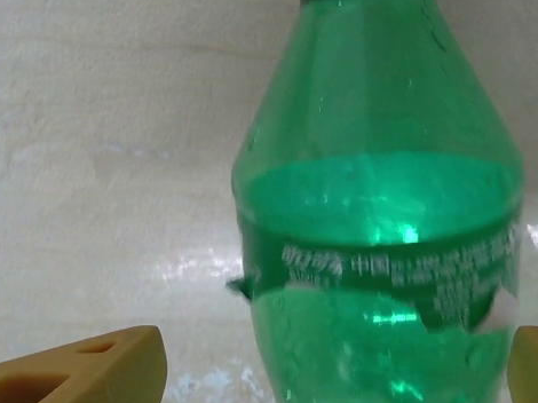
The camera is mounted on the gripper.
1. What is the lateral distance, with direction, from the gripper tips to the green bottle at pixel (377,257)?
Right by 6 millimeters.
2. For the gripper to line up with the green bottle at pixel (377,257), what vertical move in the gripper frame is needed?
Up by 29 millimeters.
